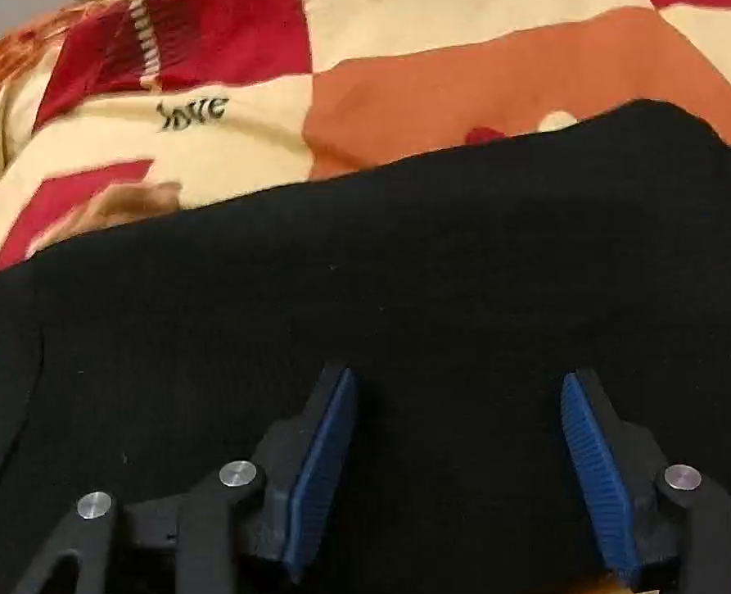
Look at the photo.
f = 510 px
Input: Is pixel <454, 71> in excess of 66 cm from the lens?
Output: no
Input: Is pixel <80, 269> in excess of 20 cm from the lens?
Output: no
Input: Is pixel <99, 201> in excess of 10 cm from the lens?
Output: yes
